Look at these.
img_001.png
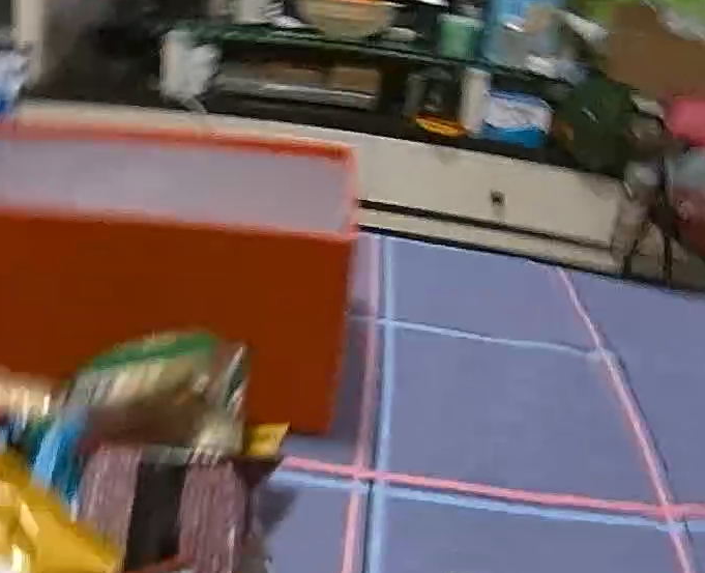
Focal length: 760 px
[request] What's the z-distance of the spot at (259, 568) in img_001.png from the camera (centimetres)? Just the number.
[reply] 26.6
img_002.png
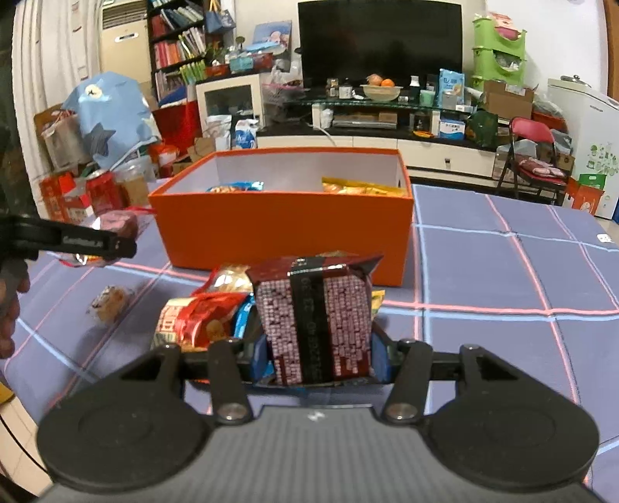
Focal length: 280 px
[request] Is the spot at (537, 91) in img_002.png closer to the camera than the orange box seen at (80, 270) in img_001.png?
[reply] Nope.
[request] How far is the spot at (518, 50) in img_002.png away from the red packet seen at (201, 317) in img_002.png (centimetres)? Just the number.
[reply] 214.0
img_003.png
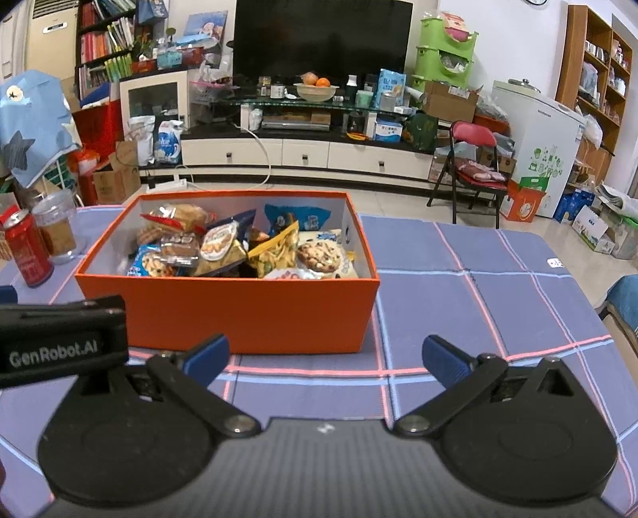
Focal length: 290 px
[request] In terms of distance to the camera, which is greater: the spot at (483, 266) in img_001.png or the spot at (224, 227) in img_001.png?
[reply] spot at (483, 266) in img_001.png
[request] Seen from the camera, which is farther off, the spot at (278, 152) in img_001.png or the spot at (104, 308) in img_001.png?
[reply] spot at (278, 152) in img_001.png
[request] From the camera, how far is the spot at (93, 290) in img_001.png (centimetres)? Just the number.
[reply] 33.7
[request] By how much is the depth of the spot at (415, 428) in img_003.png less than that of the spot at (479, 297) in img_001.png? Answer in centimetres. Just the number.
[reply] 51.0
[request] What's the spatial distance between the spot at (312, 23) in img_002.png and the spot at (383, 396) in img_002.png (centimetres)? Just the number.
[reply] 195.8
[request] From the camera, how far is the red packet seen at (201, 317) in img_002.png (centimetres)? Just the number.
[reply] 21.2
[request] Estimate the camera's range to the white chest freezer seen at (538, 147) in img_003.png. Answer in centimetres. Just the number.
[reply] 142.0
